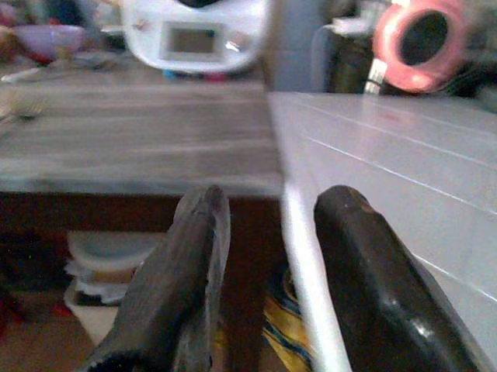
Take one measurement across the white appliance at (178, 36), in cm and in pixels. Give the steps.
Real size ~ 27.7 cm
Edges: (126, 36), (265, 36)
Size in the image = 265 - 126 = 139 px
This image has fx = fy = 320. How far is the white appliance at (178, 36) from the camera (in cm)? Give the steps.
Distance = focal length * real size / size in the image = 320 * 27.7 / 139 = 63.8 cm
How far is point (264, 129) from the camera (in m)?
0.427
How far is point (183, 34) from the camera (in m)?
0.616
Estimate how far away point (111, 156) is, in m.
0.346
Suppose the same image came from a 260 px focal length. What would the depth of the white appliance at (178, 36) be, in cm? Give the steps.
Distance = focal length * real size / size in the image = 260 * 27.7 / 139 = 51.8 cm
